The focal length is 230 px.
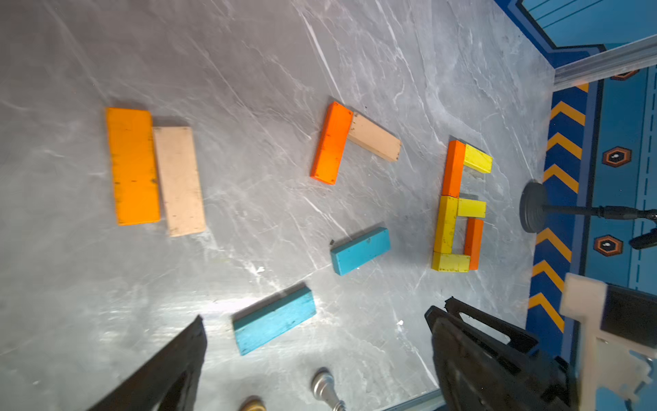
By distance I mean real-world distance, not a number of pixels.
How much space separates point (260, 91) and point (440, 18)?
341 mm

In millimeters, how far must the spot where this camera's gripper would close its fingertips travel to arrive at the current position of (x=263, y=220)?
173

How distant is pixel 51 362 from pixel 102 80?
0.698 ft

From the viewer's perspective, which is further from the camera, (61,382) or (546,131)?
(546,131)

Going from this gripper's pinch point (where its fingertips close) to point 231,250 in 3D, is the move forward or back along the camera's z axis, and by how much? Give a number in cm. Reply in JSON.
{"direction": "forward", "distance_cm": 14.4}

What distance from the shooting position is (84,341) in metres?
0.188

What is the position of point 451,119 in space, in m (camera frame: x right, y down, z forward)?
(0.229, -0.135, 0.404)

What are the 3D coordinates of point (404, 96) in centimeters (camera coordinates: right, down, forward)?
(12.6, -14.9, 34.7)

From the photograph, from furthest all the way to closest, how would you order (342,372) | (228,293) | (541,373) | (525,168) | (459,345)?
(525,168) > (342,372) > (228,293) > (541,373) > (459,345)

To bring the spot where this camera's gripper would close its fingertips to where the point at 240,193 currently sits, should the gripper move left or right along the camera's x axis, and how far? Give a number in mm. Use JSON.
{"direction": "left", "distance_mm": 85}

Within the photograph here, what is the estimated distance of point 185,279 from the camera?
0.723 ft

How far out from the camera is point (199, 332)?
0.087 m

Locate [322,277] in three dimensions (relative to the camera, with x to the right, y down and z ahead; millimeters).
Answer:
(2, 90, 293)

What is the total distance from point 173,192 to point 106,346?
0.439 feet

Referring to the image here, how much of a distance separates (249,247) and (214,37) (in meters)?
0.198

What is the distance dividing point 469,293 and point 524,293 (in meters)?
0.243

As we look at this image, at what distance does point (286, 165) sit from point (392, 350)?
313mm

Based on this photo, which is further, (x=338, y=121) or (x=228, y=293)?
(x=338, y=121)

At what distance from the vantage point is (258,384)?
0.852ft

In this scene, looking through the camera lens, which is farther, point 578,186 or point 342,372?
point 578,186

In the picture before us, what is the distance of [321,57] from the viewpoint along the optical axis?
278 mm

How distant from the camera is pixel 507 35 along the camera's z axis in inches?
19.02

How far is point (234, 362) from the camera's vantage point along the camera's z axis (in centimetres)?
24.6

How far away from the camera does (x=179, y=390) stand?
7.9cm

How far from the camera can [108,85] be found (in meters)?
0.188

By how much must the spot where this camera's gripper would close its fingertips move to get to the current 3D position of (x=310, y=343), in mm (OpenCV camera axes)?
(-14, 116, 194)

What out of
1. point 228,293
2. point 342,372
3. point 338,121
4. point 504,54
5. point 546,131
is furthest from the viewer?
point 546,131
